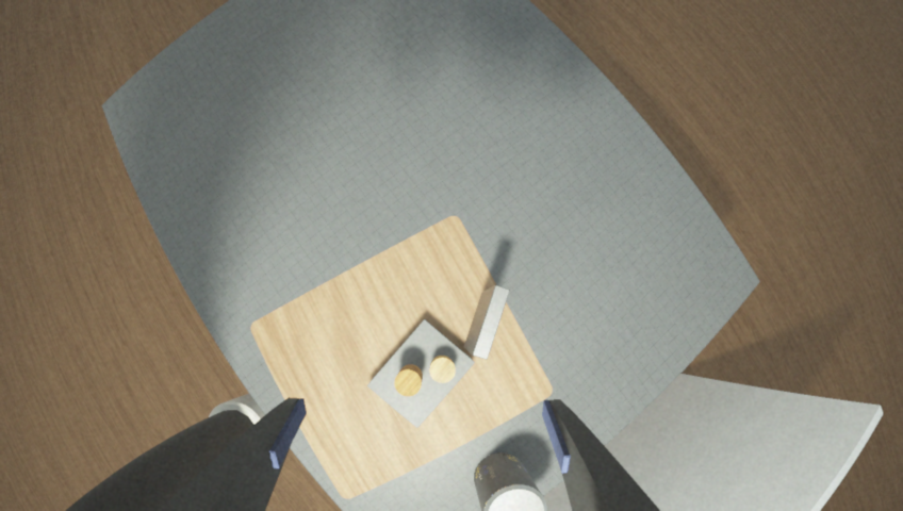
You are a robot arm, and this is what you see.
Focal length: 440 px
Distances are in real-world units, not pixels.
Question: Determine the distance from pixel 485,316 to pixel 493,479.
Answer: 18cm

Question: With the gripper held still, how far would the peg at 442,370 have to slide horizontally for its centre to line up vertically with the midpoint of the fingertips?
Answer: 3cm

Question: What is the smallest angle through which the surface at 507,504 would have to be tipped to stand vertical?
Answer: 90 degrees

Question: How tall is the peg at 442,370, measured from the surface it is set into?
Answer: 3cm

